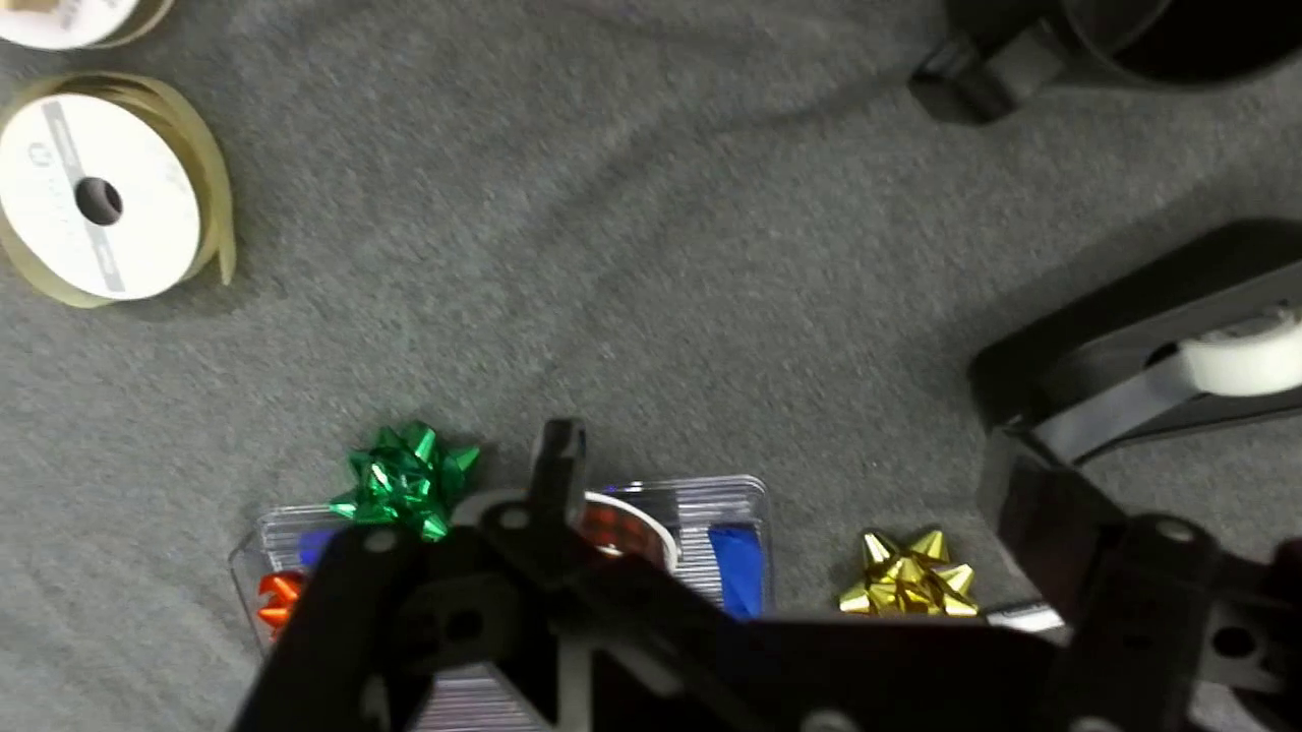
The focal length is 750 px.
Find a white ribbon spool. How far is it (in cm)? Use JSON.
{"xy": [154, 203], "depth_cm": 30.3}
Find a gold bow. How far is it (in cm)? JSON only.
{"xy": [908, 580], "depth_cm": 35.5}
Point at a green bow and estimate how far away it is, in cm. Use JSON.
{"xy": [406, 481], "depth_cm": 33.8}
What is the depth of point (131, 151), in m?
0.295
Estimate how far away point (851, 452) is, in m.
0.352
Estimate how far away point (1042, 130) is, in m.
0.296
